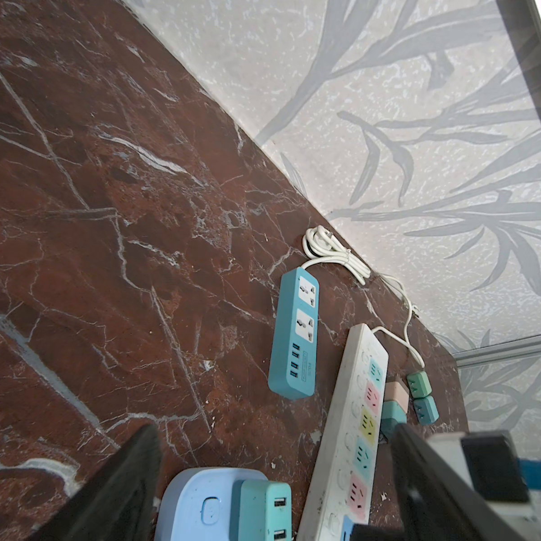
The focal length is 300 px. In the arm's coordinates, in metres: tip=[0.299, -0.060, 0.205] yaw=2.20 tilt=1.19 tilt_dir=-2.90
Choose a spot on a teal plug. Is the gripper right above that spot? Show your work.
Teal plug: at (266, 497)
Spot straight below the gripper: (76, 463)
Gap right in the picture ≈ 0.114 m
Gap up in the picture ≈ -0.020 m
Picture right, in the arm's axes = (cos(yaw), sin(yaw)) = (cos(2.20), sin(2.20)) = (-0.589, 0.808)
Picture up, in the arm's axes = (-sin(yaw), cos(yaw)) = (-0.808, -0.589)
Move = gap right × picture right + gap up × picture up = 0.114 × (-0.589, 0.808) + (-0.020) × (-0.808, -0.589) = (-0.051, 0.104) m
Goal = tip + move = (0.299, -0.060) + (-0.051, 0.104) = (0.248, 0.044) m
Length of the move = √((-0.051)² + 0.104²) = 0.116 m
Lined up (within 0.02 m)? 0.116 ≥ 0.02, so no
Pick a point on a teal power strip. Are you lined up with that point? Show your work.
Teal power strip: at (293, 348)
Spot straight below the gripper: (76, 463)
Gap right in the picture ≈ 0.192 m
Gap up in the picture ≈ 0.114 m
Picture right, in the arm's axes = (cos(yaw), sin(yaw)) = (cos(2.20), sin(2.20)) = (-0.589, 0.808)
Picture up, in the arm's axes = (-sin(yaw), cos(yaw)) = (-0.808, -0.589)
Move = gap right × picture right + gap up × picture up = 0.192 × (-0.589, 0.808) + 0.114 × (-0.808, -0.589) = (-0.205, 0.088) m
Goal = tip + move = (0.299, -0.060) + (-0.205, 0.088) = (0.094, 0.028) m
Length of the move = √((-0.205)² + 0.088²) = 0.223 m
Lined up (within 0.02 m)? 0.223 ≥ 0.02, so no
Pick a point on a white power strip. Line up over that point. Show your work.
White power strip: at (341, 483)
Spot straight below the gripper: (76, 463)
Gap right in the picture ≈ 0.270 m
Gap up in the picture ≈ -0.015 m
Picture right, in the arm's axes = (cos(yaw), sin(yaw)) = (cos(2.20), sin(2.20)) = (-0.589, 0.808)
Picture up, in the arm's axes = (-sin(yaw), cos(yaw)) = (-0.808, -0.589)
Move = gap right × picture right + gap up × picture up = 0.270 × (-0.589, 0.808) + (-0.015) × (-0.808, -0.589) = (-0.147, 0.227) m
Goal = tip + move = (0.299, -0.060) + (-0.147, 0.227) = (0.152, 0.167) m
Length of the move = √((-0.147)² + 0.227²) = 0.270 m
Lined up to begin with (within 0.02 m)? 0.270 ≥ 0.02, so no
